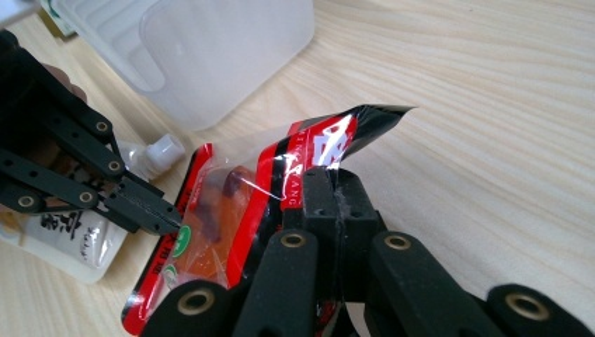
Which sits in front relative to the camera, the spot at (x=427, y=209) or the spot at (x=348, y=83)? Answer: spot at (x=427, y=209)
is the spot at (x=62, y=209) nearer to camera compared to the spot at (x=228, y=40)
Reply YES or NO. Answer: YES
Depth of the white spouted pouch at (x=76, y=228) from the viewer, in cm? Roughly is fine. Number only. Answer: 18
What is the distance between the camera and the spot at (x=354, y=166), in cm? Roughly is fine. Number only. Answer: 18
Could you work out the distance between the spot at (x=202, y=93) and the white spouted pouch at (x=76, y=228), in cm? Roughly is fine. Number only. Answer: 11
